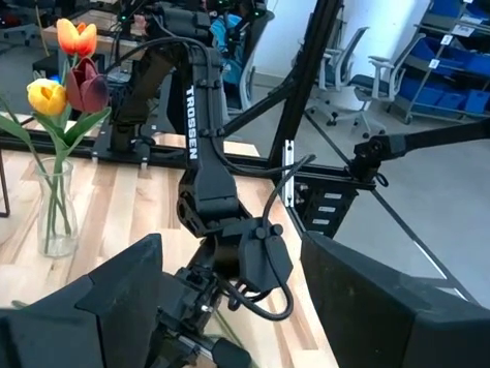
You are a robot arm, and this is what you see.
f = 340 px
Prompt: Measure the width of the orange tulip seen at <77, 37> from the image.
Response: approximately 2 inches

